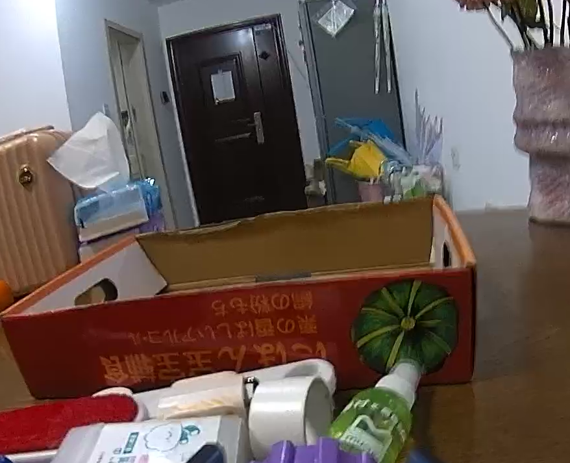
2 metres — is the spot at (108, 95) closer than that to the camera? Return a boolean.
False

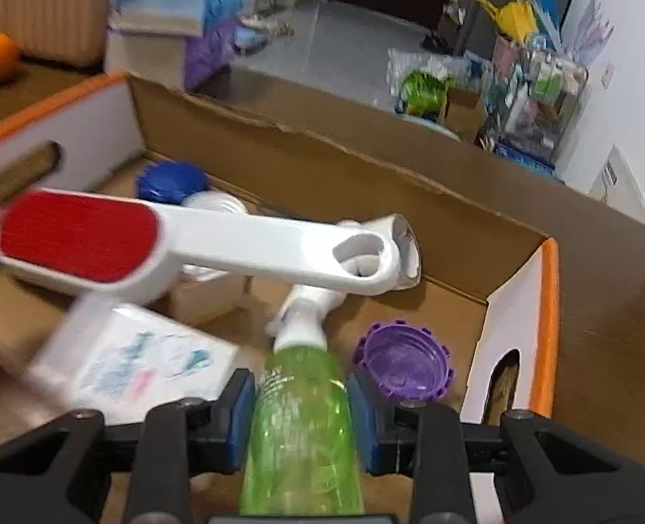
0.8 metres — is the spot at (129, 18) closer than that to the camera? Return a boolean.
True

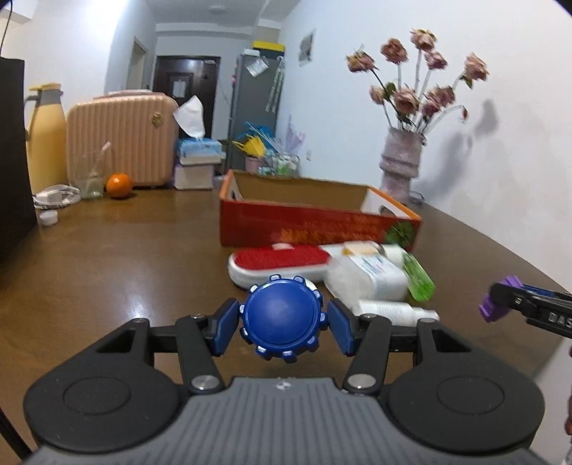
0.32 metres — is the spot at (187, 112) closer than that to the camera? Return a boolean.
False

